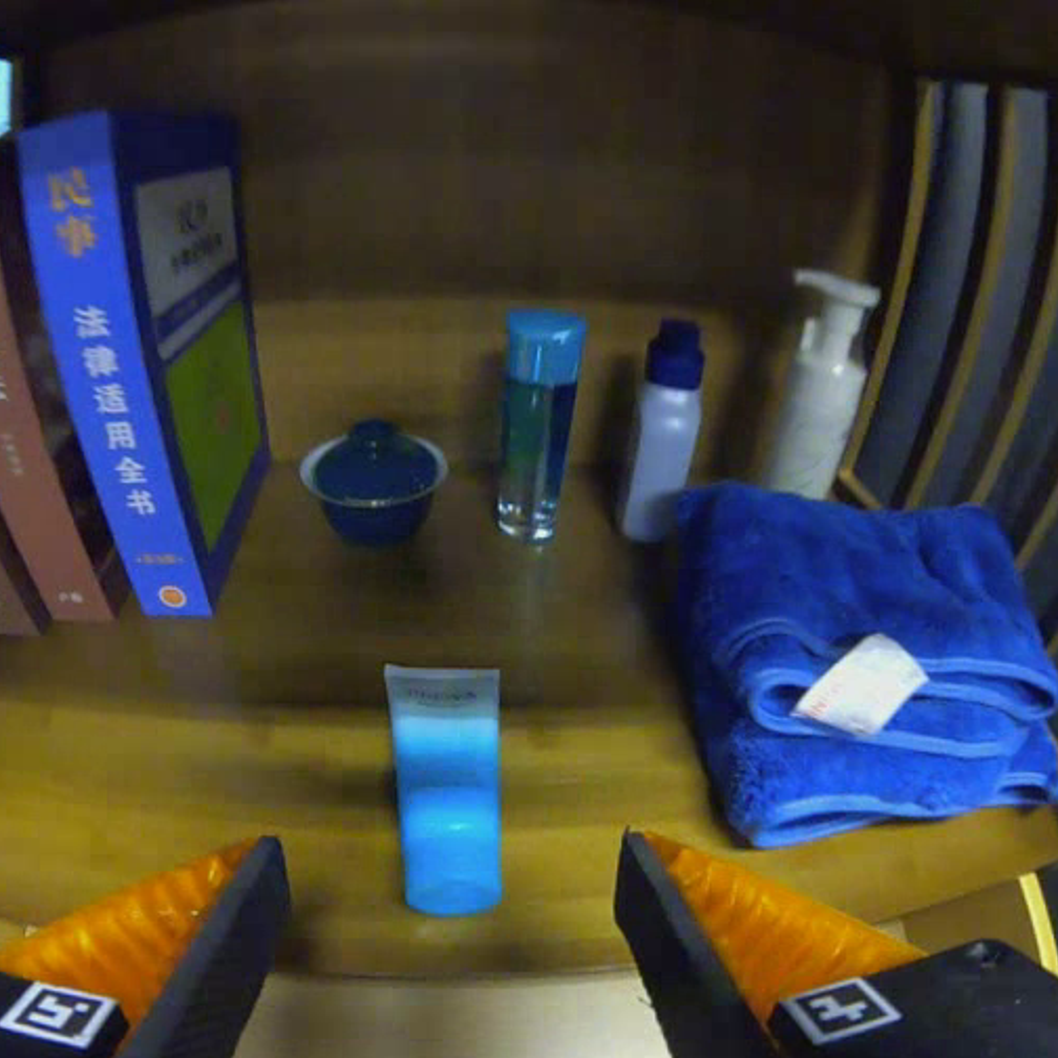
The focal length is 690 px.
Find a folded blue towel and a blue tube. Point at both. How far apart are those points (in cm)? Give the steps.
Folded blue towel: at (863, 658), depth ≈ 20.8 cm
Blue tube: at (446, 788), depth ≈ 22.1 cm
Offset in the image plane ≈ 15.3 cm
Depth offset = 22.1 - 20.8 = 1.3 cm
Total distance = √(offset in the image plane² + depth offset²) = √(15.3² + 1.3²) = 15.4 cm
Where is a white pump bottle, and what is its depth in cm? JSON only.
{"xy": [821, 381], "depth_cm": 31.2}
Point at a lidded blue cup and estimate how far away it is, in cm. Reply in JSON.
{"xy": [374, 481], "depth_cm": 33.5}
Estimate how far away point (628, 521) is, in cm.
37.6
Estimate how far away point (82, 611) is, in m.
0.314
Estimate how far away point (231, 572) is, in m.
0.356
